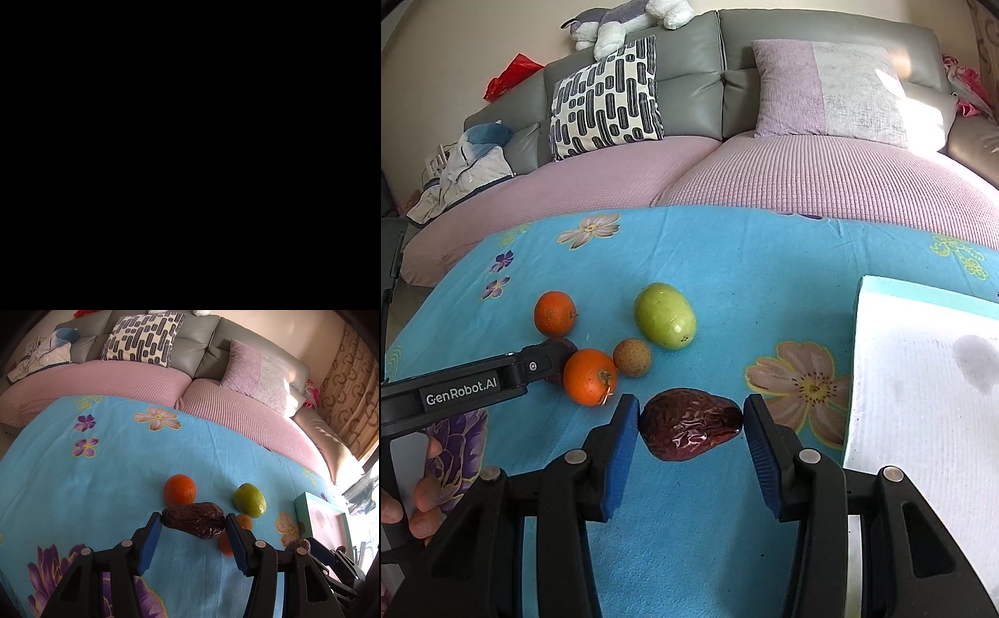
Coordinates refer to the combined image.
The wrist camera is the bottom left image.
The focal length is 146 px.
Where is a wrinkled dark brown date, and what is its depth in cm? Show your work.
Position in the image: (194, 518)
Edges: (193, 502), (193, 535)
Span in pixels = 535 − 502 = 33 px
True span ≈ 2.8 cm
Distance from the camera = focal length × true span ÷ span in pixels = 146 × 2.8 ÷ 33 = 12.4 cm
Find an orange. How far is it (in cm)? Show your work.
Position in the image: (179, 490)
Edges: (163, 491), (196, 488)
Span in pixels = √((196 − 163)² + (491 − 488)²) = 33 px
True span ≈ 3.6 cm
Distance from the camera = focal length × true span ÷ span in pixels = 146 × 3.6 ÷ 33 = 15.9 cm
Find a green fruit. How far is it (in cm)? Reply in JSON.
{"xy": [250, 503], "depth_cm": 17.2}
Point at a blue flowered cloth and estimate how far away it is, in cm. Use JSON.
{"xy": [95, 490], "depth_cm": 14.0}
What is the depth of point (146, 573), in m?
0.11
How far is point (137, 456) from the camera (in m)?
0.19
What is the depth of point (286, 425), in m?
0.50
